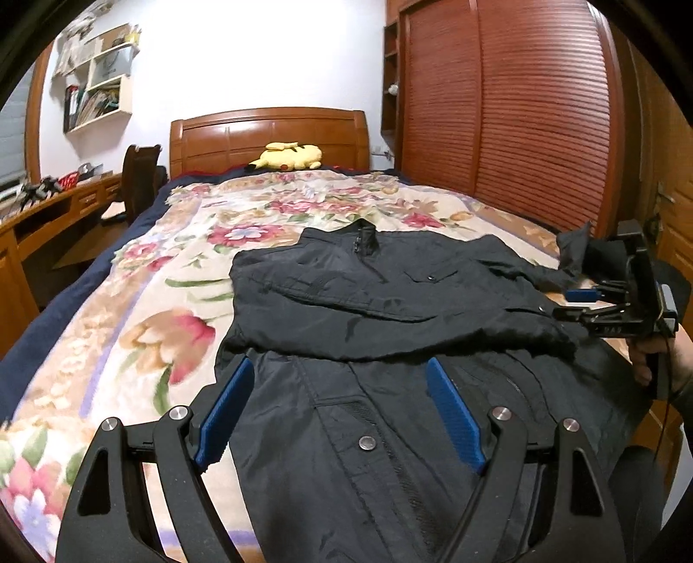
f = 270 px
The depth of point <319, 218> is 78 cm.
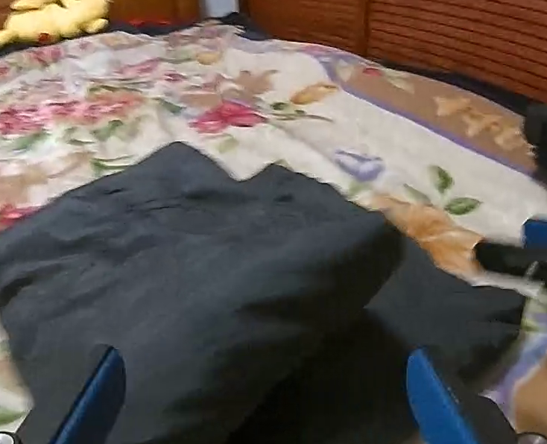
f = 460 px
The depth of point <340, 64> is 84 cm.
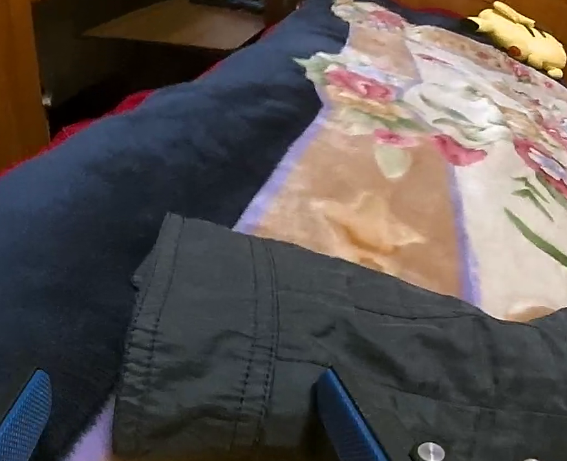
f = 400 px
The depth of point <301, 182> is 26 cm.
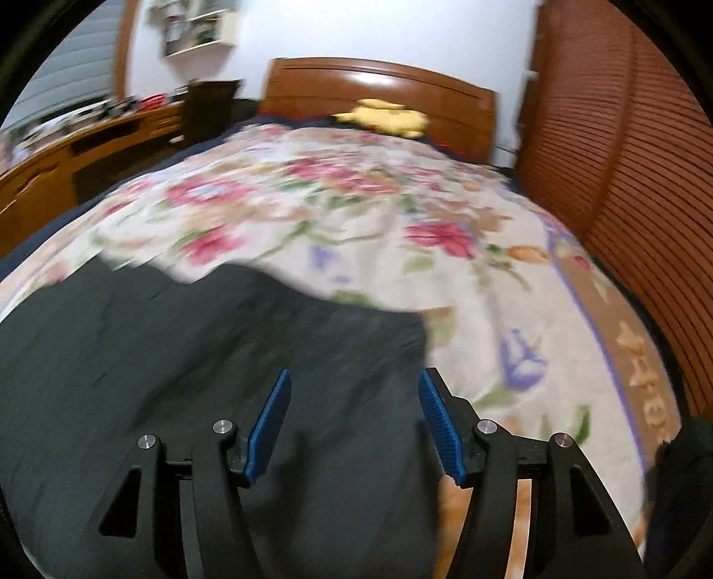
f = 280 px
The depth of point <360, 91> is 122 cm.
